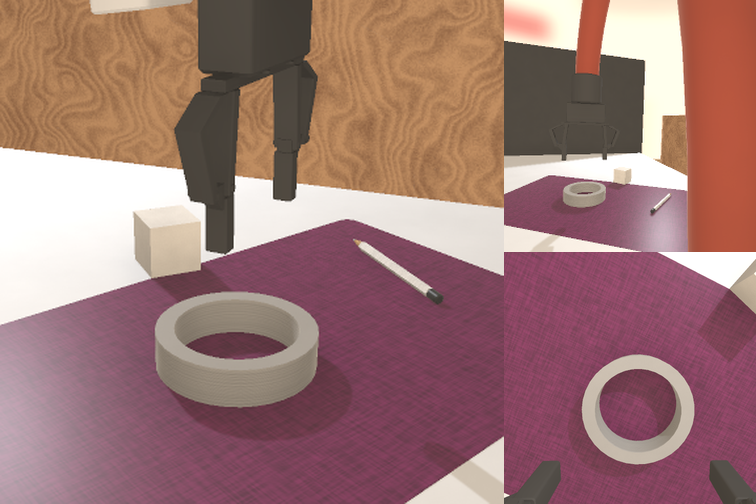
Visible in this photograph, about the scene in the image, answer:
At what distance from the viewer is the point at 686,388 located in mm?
181

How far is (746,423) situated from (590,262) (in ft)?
0.701

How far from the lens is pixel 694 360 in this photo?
0.201 metres

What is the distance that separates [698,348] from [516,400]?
0.184 m

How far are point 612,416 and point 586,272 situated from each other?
137 mm

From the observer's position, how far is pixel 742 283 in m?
0.170

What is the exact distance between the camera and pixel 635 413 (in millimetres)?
210

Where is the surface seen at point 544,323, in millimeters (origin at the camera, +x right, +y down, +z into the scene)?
(-80, -51, 199)

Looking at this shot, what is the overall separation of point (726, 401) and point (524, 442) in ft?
0.682

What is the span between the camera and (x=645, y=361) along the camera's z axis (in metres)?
0.178

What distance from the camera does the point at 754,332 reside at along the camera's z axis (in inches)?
7.71

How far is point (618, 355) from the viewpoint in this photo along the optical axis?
0.202m

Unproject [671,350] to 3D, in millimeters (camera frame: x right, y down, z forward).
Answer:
(39, -26, 200)

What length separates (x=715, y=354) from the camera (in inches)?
7.86

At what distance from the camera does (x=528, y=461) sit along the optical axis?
0.221 meters

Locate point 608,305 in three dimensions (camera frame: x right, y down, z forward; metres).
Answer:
(-0.020, -0.067, 0.196)

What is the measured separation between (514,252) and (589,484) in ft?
0.767
